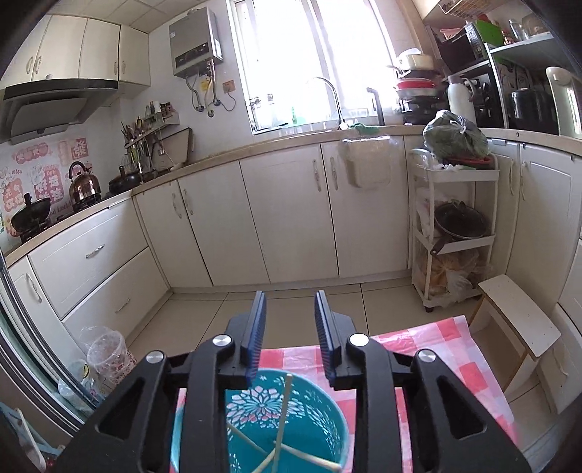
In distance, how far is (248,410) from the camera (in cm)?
17.6

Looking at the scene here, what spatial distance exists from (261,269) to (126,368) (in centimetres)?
85.6

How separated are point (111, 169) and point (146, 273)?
997mm

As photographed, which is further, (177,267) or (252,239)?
(177,267)

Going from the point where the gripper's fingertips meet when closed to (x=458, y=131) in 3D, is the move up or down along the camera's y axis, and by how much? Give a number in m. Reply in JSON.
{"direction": "up", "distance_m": 0.419}

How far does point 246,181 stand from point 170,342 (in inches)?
36.30

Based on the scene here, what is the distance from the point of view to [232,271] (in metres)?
1.235

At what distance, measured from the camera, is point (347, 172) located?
0.901 meters

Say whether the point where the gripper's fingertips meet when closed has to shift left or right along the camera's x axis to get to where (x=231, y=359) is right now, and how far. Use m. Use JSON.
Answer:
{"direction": "left", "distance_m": 0.023}

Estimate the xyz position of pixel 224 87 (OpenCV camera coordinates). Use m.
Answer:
(-0.476, -1.114, 1.258)

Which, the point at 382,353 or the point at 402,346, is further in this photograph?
the point at 402,346

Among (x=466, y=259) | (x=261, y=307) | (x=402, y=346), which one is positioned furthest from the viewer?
(x=466, y=259)

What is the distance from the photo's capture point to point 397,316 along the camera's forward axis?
892 mm

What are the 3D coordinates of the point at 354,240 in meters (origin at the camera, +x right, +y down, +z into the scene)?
(0.304, -0.016, 1.041)

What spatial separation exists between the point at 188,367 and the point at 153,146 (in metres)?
1.878

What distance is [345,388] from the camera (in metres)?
0.066

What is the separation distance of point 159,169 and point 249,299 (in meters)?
1.197

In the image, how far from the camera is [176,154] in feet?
4.608

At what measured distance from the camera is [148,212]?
114.4 centimetres

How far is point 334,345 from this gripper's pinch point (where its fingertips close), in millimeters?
56

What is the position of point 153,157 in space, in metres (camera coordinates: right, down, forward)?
(-1.072, -0.673, 1.415)

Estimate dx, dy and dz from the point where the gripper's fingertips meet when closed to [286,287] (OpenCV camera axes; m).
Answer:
(-0.029, 0.211, 1.107)

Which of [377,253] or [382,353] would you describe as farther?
[377,253]

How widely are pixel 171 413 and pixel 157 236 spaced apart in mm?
1399

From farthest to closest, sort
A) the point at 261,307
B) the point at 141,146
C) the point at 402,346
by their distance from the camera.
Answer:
the point at 141,146 → the point at 402,346 → the point at 261,307

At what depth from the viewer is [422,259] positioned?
859 millimetres

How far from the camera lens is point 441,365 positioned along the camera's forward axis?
0.057 m
